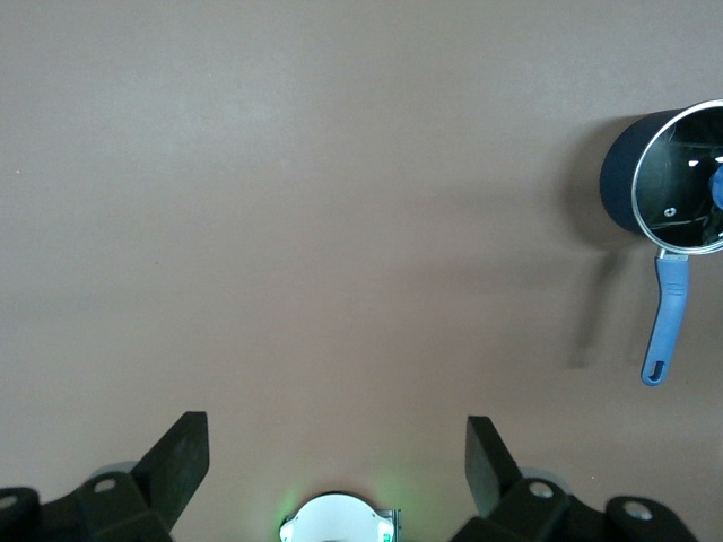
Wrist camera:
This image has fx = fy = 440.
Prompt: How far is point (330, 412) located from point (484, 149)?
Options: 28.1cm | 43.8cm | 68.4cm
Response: 43.8cm

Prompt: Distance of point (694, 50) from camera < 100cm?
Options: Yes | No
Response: Yes

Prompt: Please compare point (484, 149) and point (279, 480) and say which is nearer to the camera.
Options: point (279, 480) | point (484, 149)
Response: point (484, 149)

